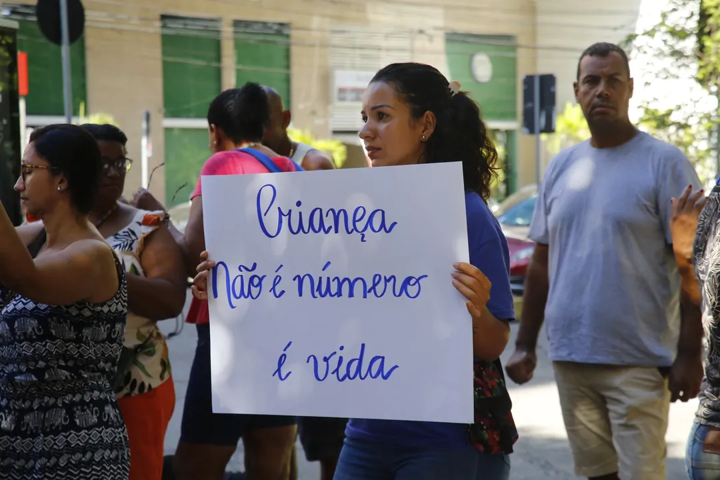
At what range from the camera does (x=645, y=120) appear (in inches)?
310

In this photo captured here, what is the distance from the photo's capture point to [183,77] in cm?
2906

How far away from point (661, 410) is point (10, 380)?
238cm

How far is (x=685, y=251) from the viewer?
3191 millimetres

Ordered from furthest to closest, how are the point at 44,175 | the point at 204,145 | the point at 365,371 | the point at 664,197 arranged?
the point at 204,145, the point at 664,197, the point at 44,175, the point at 365,371

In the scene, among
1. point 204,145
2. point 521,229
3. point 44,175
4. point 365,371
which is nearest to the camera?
point 365,371

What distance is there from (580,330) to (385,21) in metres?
29.4

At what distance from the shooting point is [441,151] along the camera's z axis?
254 centimetres

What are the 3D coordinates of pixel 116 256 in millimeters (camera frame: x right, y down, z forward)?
(-711, 48, 2852)

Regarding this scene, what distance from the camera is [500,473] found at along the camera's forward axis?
95.3 inches

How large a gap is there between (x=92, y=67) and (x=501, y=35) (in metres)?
14.5

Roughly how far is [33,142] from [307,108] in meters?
28.4

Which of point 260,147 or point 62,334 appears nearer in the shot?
point 62,334

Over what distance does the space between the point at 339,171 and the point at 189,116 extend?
27.7m

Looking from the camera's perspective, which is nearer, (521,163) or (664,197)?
(664,197)

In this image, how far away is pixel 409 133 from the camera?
8.18ft

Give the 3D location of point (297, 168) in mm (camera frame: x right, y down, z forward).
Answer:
(-266, -306, 4176)

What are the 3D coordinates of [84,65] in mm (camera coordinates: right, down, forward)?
(-7647, -4855, 27125)

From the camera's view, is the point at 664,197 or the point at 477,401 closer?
the point at 477,401

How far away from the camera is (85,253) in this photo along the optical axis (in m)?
2.69

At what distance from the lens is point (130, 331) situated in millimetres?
3289

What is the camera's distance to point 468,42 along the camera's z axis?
33.5 meters

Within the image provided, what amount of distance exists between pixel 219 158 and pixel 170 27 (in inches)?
1021
